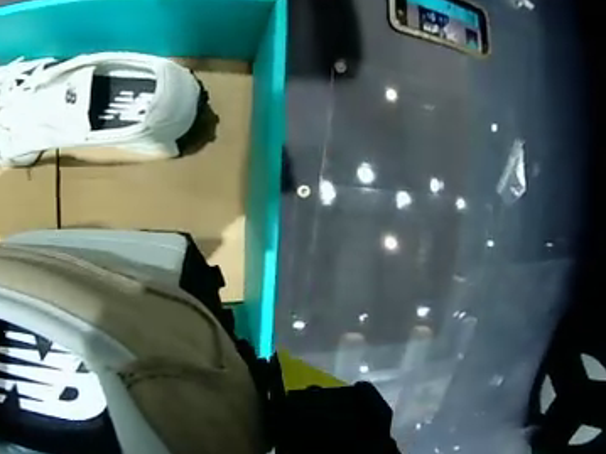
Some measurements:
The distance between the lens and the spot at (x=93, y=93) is 27.3cm.
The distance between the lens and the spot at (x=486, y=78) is 129.8cm.
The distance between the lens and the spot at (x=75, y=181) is 32.5cm.
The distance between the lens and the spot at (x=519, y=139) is 139.9cm.
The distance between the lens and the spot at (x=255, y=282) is 30.4cm.
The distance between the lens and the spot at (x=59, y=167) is 31.8cm.
